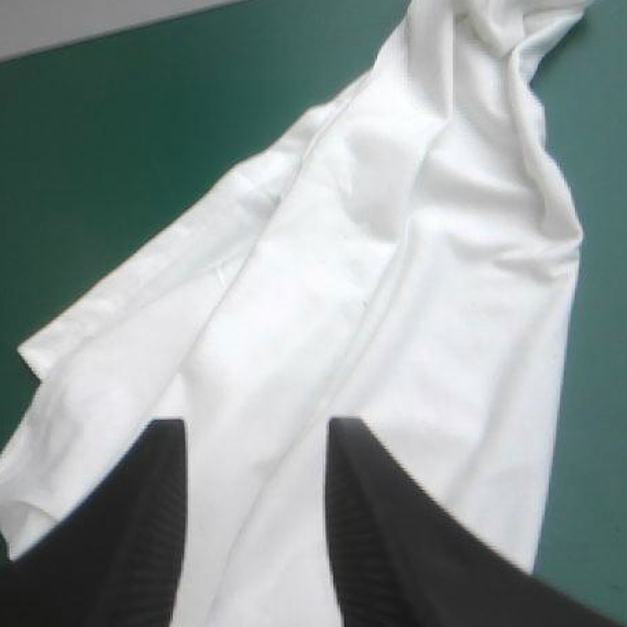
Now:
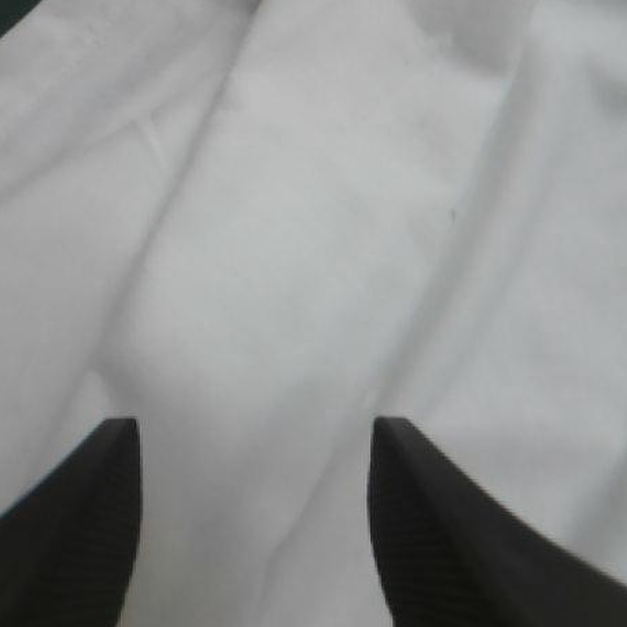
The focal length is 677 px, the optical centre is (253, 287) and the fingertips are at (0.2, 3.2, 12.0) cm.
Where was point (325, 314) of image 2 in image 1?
[295, 349]
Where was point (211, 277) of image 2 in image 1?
[239, 330]
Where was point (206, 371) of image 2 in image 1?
[232, 372]
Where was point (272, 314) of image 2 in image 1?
[267, 349]
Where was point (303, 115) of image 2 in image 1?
[291, 260]
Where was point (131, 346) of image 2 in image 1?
[197, 360]
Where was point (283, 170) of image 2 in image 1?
[279, 284]
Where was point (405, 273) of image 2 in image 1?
[338, 331]
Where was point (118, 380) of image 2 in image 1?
[190, 376]
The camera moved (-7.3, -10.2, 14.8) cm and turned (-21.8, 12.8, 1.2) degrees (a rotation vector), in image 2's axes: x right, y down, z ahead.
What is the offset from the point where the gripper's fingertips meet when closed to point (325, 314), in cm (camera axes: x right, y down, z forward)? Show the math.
Same point in image 1: (295, 349)
Lens distortion: small
Corrected for the turn = (295, 349) rotated by (21.8, -12.8, -1.2) degrees = (138, 84)
Disparity in y = 84 − 314 = -230 px
Pixels from centre = 84 − 287 = -203 px
Depth = (focal length × move down − pixels from centre × move ahead) ÷ disparity = (677 × (-10.2) − (-203) × 14.8) ÷ (-230) = (-6905.4 − (-3004.4)) ÷ (-230) = -3901 ÷ (-230) = 17.0 cm
Right of the camera = (x − centre x) × depth ÷ focal length = (325 − 253) × 17.0 ÷ 677 = 1.8 cm
Down from the camera = (y − centre y) × depth ÷ focal length = (314 − 287) × 17.0 ÷ 677 = 0.7 cm
Offset = (right, down, depth) − fingertips = (1.8, 0.7, 17.0) − (0.2, 3.2, 12.0) = (1.6, -2.5, 5.0) cm
Would closing now pinch that exact spot? no
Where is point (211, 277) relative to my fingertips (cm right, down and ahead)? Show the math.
Same point in image 1: (239, 330)
Lens distortion: small
Corrected for the turn = (239, 330) rotated by (21.8, -12.8, -1.2) degrees = (76, 63)
Disparity in y = 63 − 277 = -214 px
Pixels from centre = 63 − 287 = -224 px
Depth = (focal length × move down − pixels from centre × move ahead) ÷ disparity = (677 × (-10.2) − (-224) × 14.8) ÷ (-214) = (-6905.4 − (-3315.2)) ÷ (-214) = -3590.2 ÷ (-214) = 16.8 cm
Right of the camera = (x − centre x) × depth ÷ focal length = (211 − 253) × 16.8 ÷ 677 = -1.0 cm
Down from the camera = (y − centre y) × depth ÷ focal length = (277 − 287) × 16.8 ÷ 677 = -0.2 cm
Offset = (right, down, depth) − fingertips = (-1.0, -0.2, 16.8) − (0.2, 3.2, 12.0) = (-1.2, -3.4, 4.8) cm
Would closing now pinch that exact spot? no
